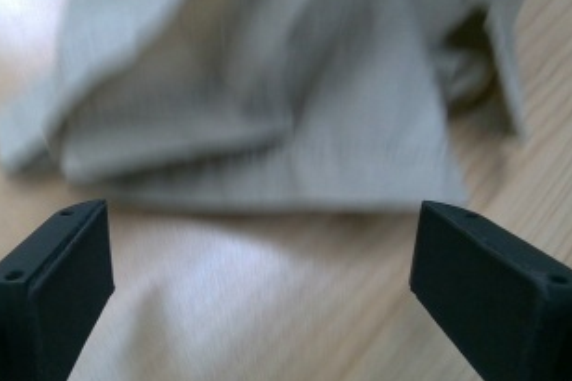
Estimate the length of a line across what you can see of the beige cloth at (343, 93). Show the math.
Real size: about 19.7 cm
Endpoints: (23, 93), (519, 93)
Size in pixels = 519 - 23 = 496 px
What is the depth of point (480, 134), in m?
0.151
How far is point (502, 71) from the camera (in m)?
0.135
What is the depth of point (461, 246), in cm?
7.8
